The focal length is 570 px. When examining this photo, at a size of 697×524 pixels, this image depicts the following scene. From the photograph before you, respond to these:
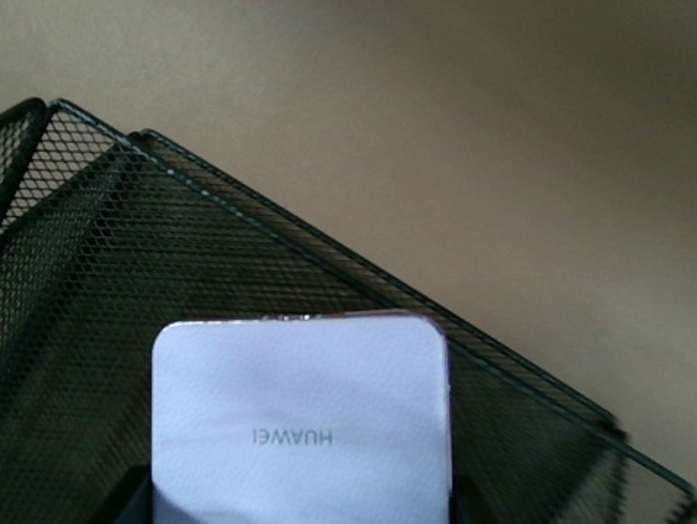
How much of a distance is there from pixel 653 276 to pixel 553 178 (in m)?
0.062

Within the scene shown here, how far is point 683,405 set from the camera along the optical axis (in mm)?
249

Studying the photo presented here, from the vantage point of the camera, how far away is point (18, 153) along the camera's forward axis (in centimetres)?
17.0

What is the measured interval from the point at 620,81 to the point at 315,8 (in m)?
0.129

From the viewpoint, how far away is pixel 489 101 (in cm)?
23.6

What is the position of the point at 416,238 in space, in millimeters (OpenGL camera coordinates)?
(29, 10, -243)

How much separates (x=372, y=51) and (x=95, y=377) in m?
0.186

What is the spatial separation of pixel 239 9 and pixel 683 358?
242mm

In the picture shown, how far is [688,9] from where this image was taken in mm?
233

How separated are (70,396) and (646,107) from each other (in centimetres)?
28.0

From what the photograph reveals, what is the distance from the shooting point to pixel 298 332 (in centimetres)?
14.2

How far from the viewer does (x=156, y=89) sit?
0.238m

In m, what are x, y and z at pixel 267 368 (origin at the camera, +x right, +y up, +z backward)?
(-0.020, -0.027, -0.141)

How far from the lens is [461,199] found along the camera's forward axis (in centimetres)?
24.0

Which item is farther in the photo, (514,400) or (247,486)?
(514,400)

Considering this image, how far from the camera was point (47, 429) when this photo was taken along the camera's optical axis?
0.825 ft

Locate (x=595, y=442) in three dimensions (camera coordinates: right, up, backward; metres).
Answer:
(0.110, -0.080, -0.247)

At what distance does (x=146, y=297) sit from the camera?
0.804 ft

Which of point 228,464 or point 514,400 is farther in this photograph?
point 514,400

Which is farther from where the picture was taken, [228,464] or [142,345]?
[142,345]

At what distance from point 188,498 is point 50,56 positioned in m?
0.195
